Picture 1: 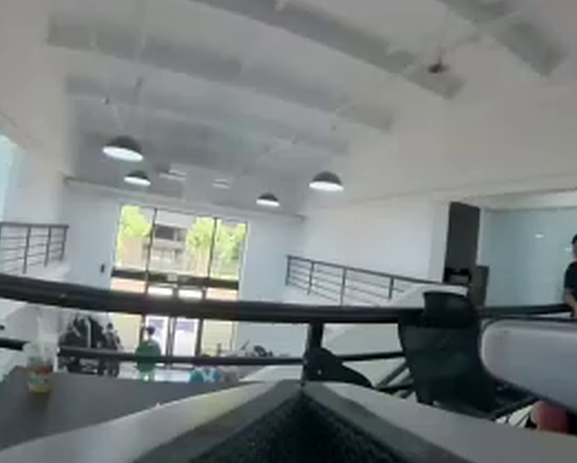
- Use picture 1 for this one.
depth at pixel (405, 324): 1.51 m
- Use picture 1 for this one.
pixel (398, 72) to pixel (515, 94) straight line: 1.66 m
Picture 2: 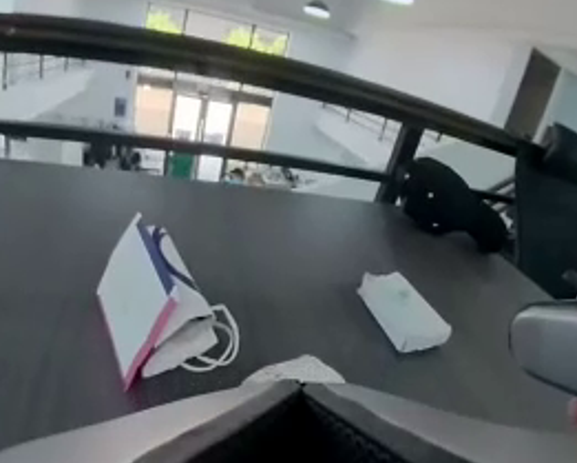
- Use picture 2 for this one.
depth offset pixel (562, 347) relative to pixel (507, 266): -0.56 m
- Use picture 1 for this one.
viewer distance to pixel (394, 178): 5.69 m
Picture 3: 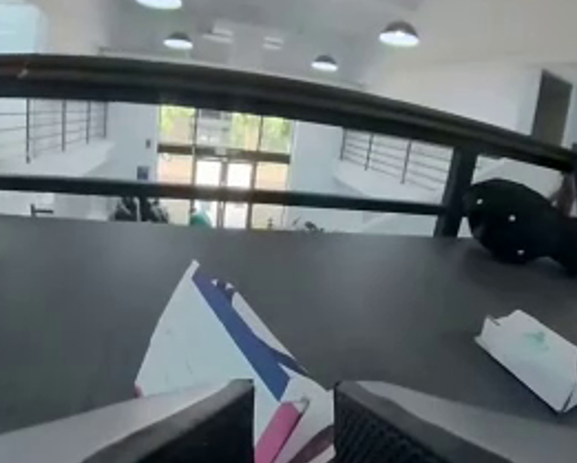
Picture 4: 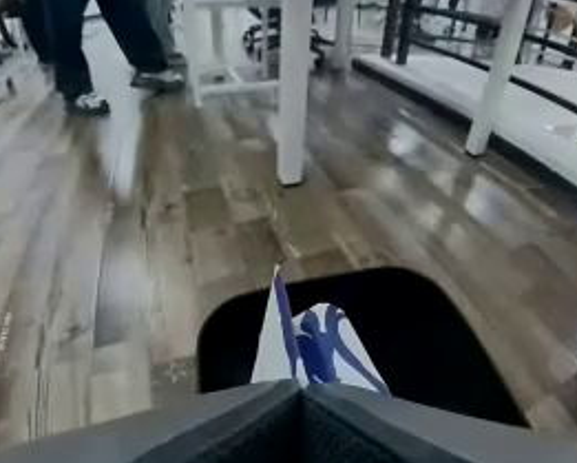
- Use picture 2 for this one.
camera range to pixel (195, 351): 0.28 m
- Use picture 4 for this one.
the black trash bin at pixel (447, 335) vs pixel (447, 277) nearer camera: the black trash bin at pixel (447, 335)
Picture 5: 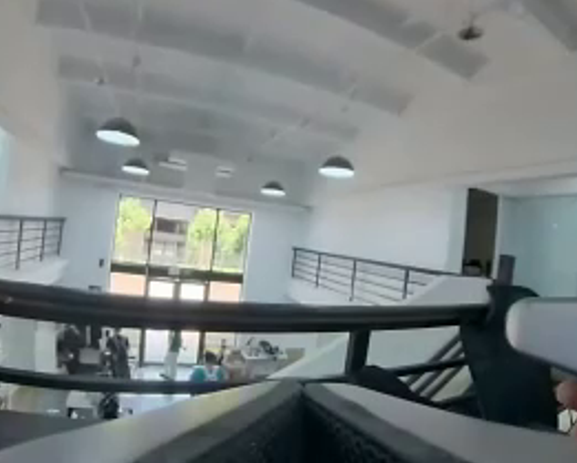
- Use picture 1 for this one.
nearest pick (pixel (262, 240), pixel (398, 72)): pixel (398, 72)
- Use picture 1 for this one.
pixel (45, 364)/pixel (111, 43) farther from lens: pixel (111, 43)
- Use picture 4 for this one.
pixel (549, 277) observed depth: 0.64 m
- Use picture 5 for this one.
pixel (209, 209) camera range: 7.15 m
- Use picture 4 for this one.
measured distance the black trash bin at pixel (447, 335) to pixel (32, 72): 3.08 m
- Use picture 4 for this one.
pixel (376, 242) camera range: 0.73 m
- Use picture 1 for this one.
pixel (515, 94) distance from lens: 3.82 m
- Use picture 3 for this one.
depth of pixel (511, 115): 3.91 m
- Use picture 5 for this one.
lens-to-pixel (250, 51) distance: 4.50 m
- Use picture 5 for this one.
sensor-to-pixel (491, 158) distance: 4.00 m
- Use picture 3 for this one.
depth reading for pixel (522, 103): 3.78 m
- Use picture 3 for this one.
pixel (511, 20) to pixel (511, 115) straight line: 1.35 m
